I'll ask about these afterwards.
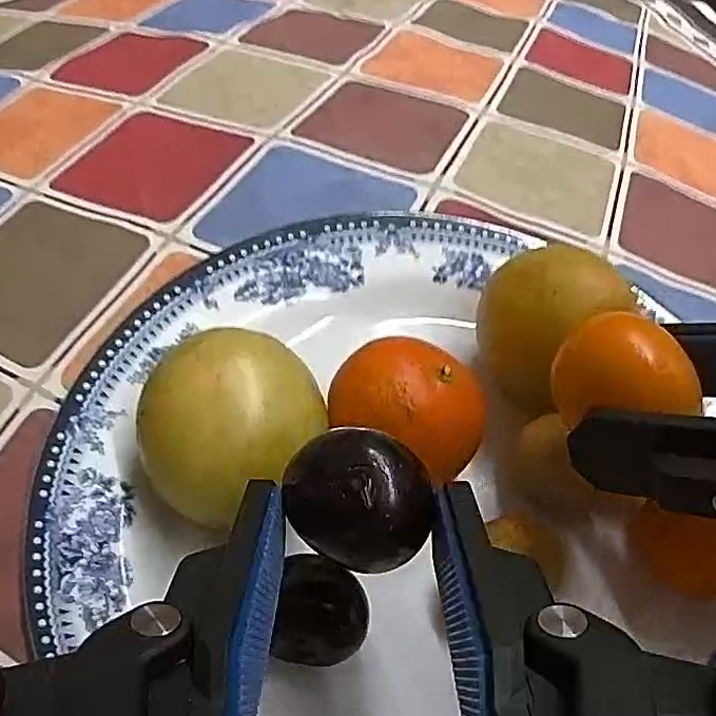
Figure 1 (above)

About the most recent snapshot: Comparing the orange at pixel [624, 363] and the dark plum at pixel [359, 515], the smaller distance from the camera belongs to the dark plum.
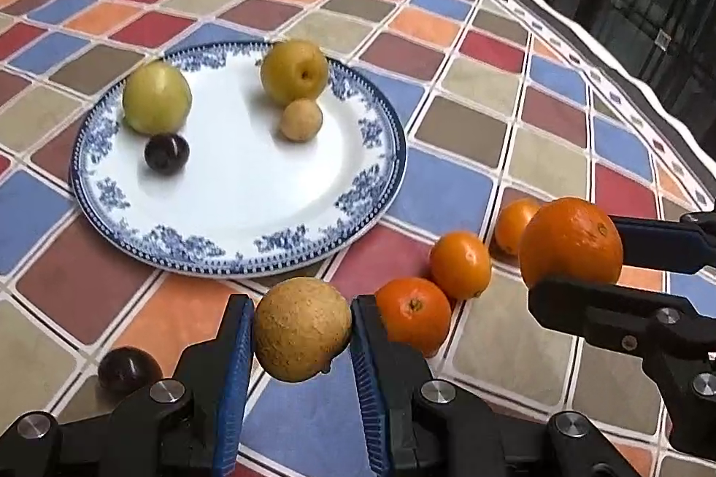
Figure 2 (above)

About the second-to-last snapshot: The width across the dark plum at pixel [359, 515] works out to 2.8 cm.
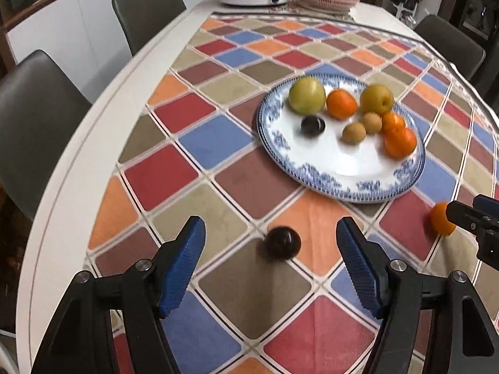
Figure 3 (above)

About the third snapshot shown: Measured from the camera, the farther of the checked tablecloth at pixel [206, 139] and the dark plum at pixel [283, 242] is the checked tablecloth.
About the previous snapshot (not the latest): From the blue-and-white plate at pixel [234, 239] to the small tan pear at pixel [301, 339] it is 14.0 cm.
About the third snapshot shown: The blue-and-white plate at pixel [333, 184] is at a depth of 21.6 cm.
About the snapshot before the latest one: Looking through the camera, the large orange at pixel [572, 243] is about 12.4 cm away.
